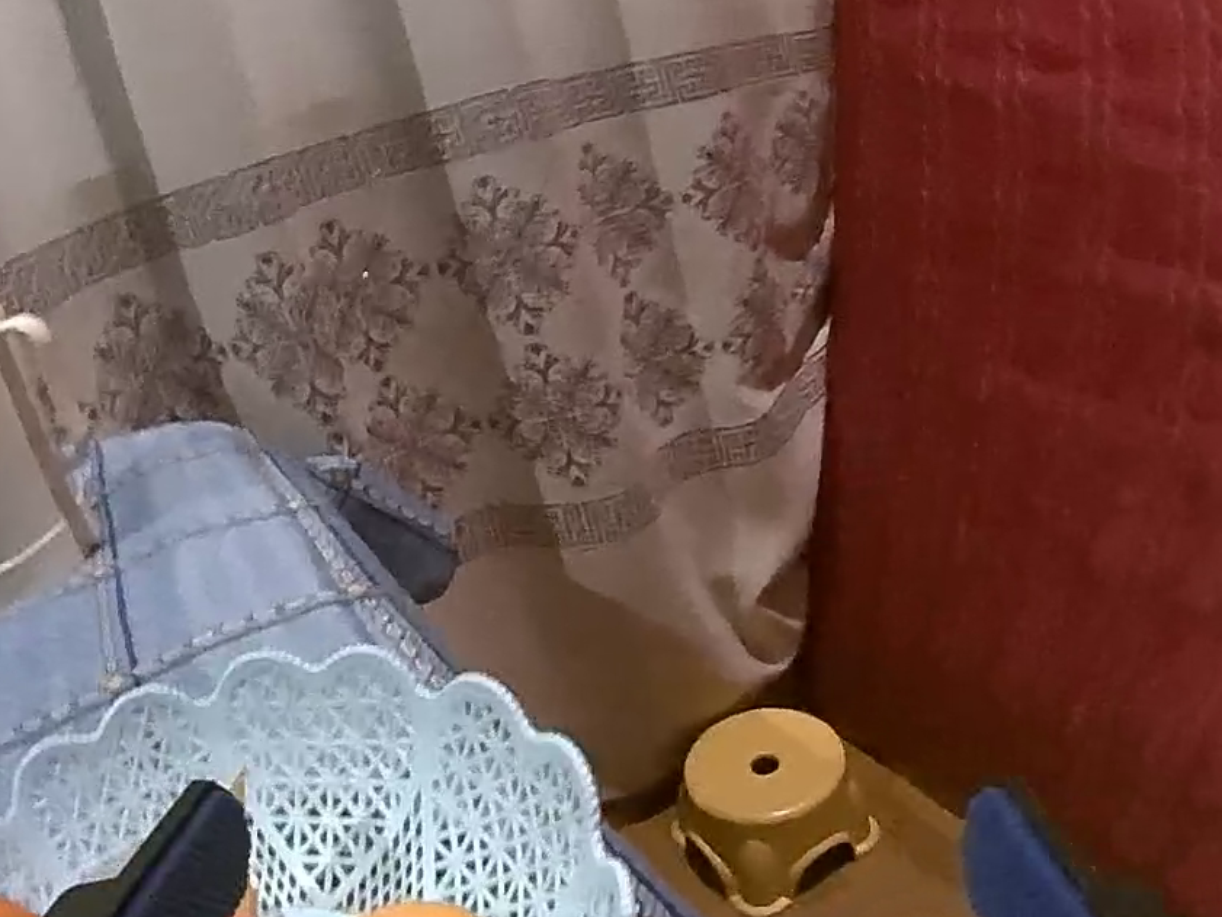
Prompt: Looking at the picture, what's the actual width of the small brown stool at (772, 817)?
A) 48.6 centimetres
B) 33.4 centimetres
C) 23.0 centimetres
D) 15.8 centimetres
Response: C)

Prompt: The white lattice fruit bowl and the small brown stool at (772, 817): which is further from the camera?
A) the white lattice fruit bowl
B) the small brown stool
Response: B)

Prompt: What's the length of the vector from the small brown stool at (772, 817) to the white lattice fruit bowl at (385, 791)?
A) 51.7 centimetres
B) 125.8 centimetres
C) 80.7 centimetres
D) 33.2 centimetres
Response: C)

